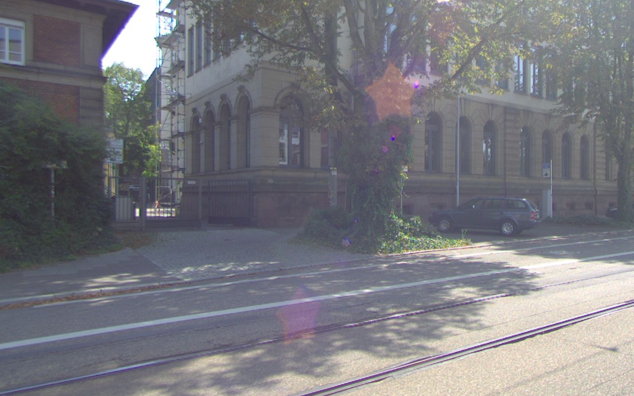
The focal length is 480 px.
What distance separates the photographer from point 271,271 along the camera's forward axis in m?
9.65

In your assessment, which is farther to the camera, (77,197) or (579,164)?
(579,164)

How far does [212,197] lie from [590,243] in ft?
54.4

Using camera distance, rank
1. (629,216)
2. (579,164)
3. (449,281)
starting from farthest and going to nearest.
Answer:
(579,164) > (629,216) > (449,281)

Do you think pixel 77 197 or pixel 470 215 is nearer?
pixel 77 197

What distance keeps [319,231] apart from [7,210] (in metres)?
7.67

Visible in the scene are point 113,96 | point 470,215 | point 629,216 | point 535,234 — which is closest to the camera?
point 535,234

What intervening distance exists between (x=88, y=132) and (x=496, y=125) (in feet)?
70.0

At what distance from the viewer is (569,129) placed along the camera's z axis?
3007 centimetres

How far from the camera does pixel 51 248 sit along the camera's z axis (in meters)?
11.2

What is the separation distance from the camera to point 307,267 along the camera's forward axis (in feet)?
33.5

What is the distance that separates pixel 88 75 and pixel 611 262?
52.0 ft

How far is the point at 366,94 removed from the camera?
515 inches

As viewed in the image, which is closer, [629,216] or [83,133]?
[83,133]

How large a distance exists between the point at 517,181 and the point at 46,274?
79.3ft

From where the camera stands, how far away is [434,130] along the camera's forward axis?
2422 centimetres

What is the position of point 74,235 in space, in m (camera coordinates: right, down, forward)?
(-5.70, 0.85, 11.96)

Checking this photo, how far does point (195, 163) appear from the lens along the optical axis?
89.3ft

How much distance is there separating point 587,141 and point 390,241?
2507 cm

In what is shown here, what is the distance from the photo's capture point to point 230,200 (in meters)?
21.0

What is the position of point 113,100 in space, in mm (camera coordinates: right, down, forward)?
(-24280, -11341, 60086)

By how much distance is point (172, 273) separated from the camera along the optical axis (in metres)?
9.74

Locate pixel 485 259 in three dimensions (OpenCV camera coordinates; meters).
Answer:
(3.77, 1.32, 10.29)
